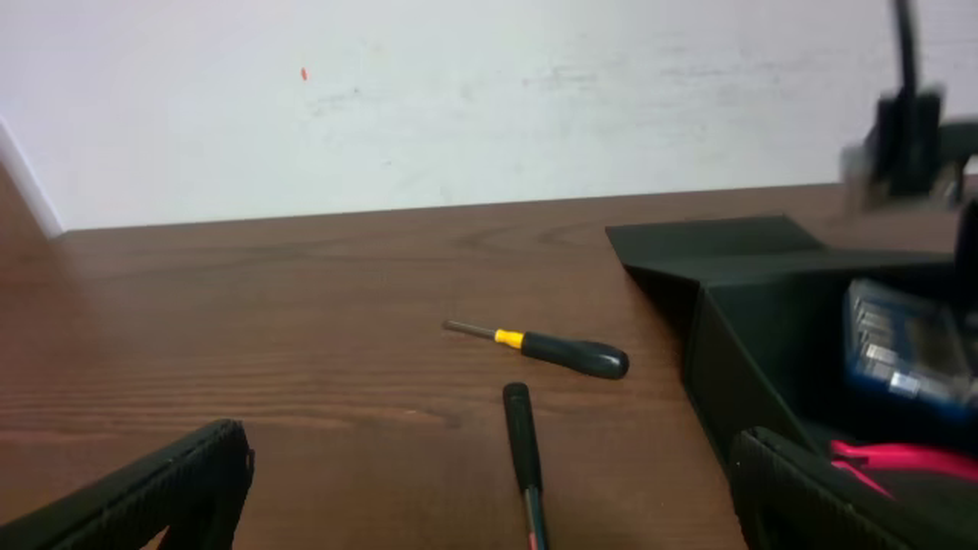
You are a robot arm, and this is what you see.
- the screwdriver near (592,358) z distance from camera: 34.5 centimeters
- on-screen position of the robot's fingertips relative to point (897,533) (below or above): above
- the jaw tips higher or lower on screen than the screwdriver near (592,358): lower
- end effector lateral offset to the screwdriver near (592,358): right by 6.9 centimeters
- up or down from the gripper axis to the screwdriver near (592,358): down
